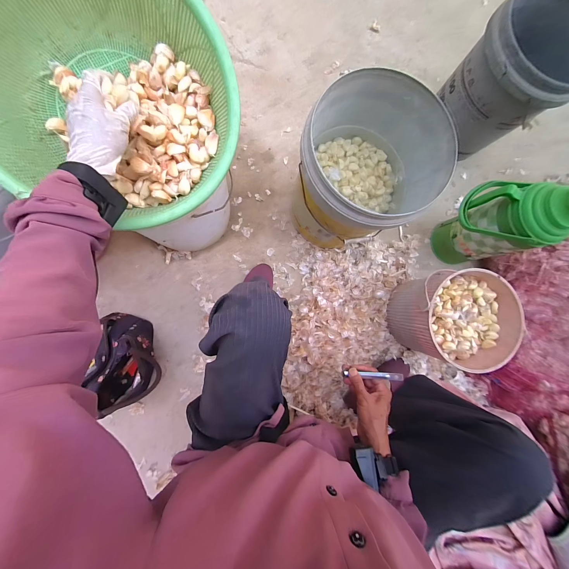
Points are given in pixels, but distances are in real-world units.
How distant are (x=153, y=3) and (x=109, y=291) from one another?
26.64 inches

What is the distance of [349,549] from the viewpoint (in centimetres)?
18.5

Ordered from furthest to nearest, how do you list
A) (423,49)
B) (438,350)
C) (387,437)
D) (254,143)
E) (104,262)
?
(423,49) > (254,143) > (104,262) > (438,350) > (387,437)

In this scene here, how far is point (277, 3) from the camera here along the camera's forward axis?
859 millimetres

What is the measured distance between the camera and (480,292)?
0.655m

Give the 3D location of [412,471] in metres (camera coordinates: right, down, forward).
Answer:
(0.214, 0.312, 0.409)

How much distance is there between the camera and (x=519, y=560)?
2.092 feet

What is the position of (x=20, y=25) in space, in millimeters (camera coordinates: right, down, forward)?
(-382, -375, 354)

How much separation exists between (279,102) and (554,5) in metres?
0.742

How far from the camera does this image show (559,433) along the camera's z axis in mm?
825

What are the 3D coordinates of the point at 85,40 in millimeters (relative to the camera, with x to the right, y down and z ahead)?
(-330, -403, 404)

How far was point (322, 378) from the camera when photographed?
0.762 metres

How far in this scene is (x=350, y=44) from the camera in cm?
88.1

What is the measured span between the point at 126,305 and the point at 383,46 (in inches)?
50.57

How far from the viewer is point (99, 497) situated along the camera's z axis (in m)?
0.162

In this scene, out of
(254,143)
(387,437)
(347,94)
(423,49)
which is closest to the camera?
(387,437)

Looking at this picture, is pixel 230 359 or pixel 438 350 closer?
pixel 230 359

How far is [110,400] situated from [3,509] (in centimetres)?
61.4

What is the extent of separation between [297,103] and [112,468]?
1.020 metres

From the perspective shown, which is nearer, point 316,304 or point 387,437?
point 387,437

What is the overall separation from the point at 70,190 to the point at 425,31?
135.1cm

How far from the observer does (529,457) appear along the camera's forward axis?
333 mm
